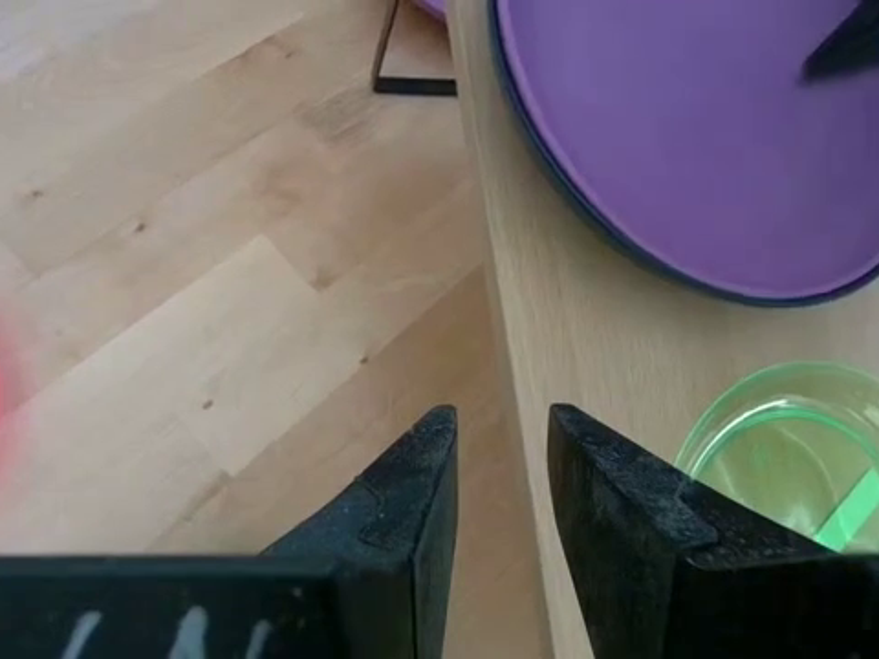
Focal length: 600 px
<question>Which horizontal way, in image terms, does the purple plate seen at x=753, y=172 need to be moved to align with the gripper?</question>
<answer>left</answer>
<question>Which lateral side of the translucent lime-green plate seen at x=810, y=445, as seen in the photo, are the fingertips on?</question>
<answer>left</answer>
<question>gripper needs to back off from the purple plate seen at x=753, y=172 — up or down in the frame?</question>
<answer>down</answer>
<question>Which way, up or down in the image, would the translucent lime-green plate seen at x=810, y=445 have to slide to end up at the purple plate seen at x=753, y=172?</question>
<answer>up</answer>
